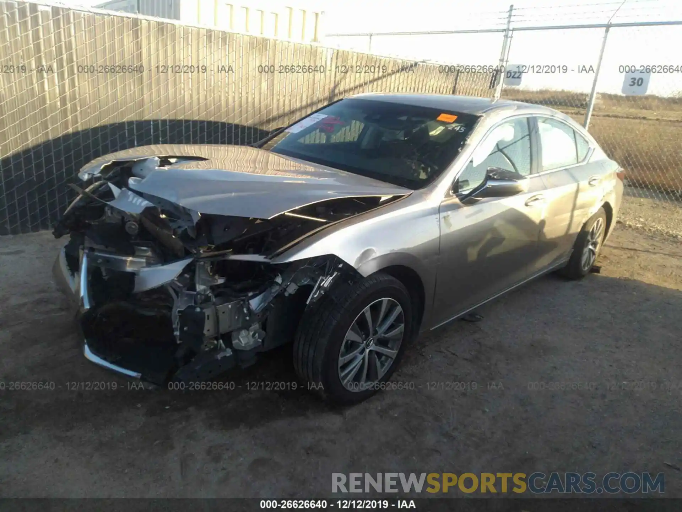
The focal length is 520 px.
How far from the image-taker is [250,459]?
8.73 feet

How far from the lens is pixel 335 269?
291 centimetres

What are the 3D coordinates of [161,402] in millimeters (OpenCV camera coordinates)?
(-1055, 862, 3037)

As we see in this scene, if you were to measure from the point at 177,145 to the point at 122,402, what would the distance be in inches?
78.2

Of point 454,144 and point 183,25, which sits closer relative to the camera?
point 454,144

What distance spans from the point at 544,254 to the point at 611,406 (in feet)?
4.73

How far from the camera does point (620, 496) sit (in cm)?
266

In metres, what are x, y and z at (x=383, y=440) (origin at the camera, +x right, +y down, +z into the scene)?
(0.24, 1.03, 2.88)

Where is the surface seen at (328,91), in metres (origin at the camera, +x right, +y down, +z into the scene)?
(-0.18, -2.44, 7.66)

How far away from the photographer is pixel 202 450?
2697 mm

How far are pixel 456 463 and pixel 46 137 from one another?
4.99 metres

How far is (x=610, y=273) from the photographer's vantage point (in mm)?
5676

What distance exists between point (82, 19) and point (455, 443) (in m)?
5.29

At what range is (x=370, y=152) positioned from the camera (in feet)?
12.3

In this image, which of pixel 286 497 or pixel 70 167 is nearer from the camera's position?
pixel 286 497

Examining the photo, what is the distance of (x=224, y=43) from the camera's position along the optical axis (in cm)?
632

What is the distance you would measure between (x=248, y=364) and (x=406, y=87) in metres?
7.12

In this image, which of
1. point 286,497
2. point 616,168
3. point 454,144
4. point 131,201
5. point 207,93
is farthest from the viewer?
point 207,93

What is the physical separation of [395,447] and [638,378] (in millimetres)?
2034

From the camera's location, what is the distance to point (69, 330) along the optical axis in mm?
3641

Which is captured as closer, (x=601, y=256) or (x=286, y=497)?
(x=286, y=497)

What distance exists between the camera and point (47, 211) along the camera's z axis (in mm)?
5445

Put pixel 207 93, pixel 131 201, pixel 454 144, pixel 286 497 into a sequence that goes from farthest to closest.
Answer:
pixel 207 93 > pixel 454 144 > pixel 131 201 > pixel 286 497
